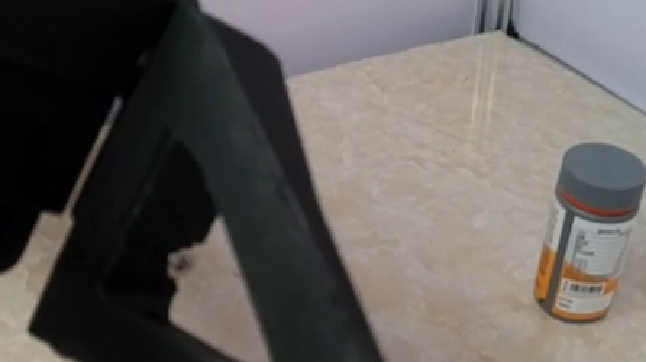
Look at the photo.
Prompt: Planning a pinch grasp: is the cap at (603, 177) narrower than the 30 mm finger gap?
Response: no

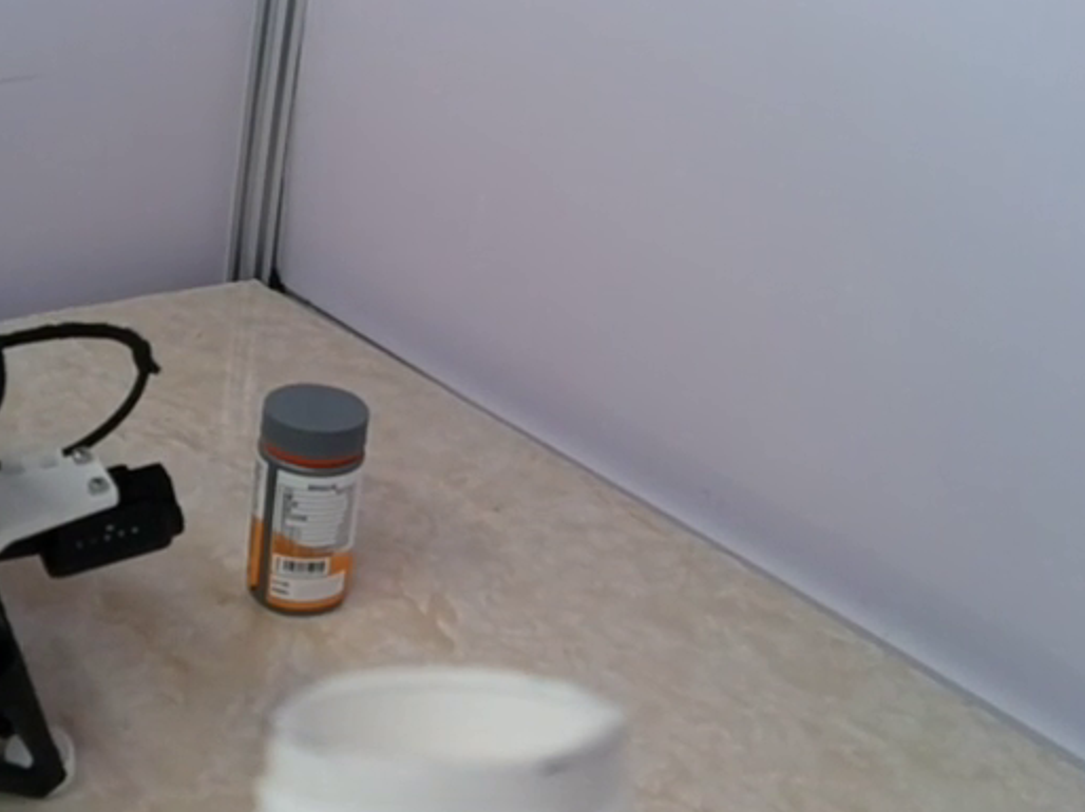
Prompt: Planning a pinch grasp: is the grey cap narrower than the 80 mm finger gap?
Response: yes

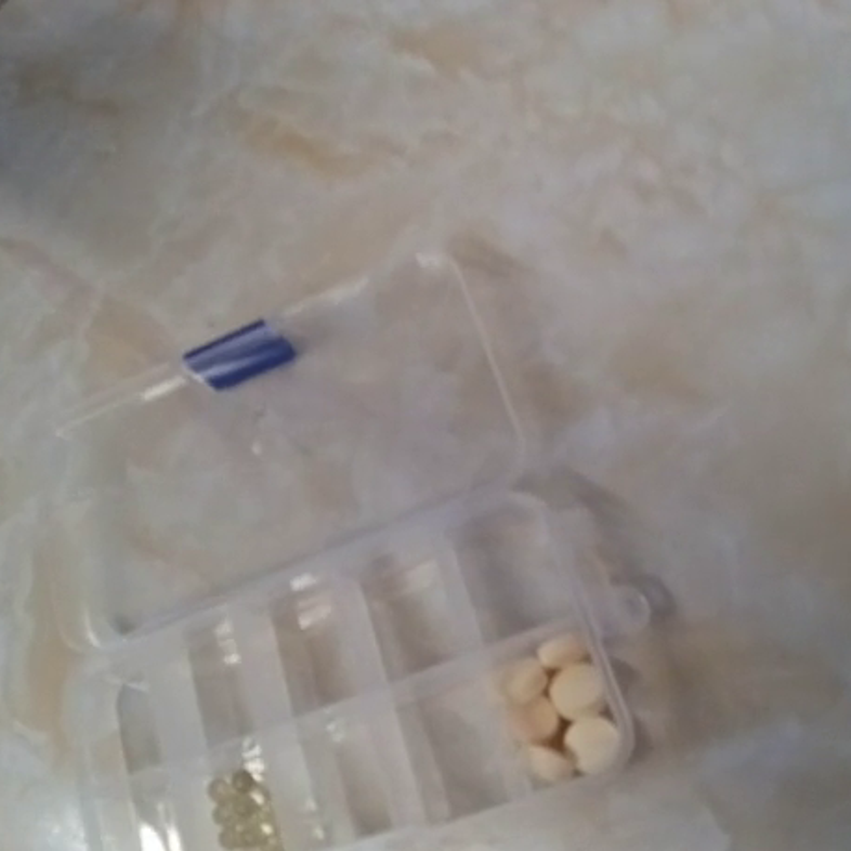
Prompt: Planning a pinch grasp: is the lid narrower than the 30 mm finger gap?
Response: no

